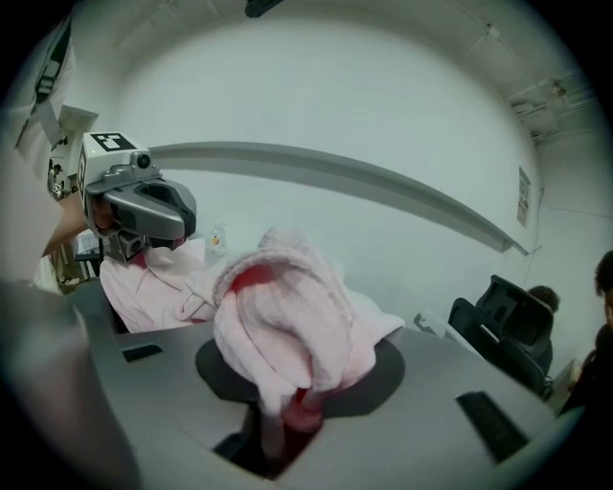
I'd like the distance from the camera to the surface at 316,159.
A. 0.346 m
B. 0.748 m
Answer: B.
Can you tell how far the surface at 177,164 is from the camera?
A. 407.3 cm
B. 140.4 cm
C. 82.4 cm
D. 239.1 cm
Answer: C.
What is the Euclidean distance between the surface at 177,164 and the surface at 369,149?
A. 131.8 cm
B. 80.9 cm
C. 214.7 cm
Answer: A.
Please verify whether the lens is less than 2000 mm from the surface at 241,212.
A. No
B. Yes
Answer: B.
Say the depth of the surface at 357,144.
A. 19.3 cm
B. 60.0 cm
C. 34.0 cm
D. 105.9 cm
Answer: B.
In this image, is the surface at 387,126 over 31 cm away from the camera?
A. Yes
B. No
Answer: A.
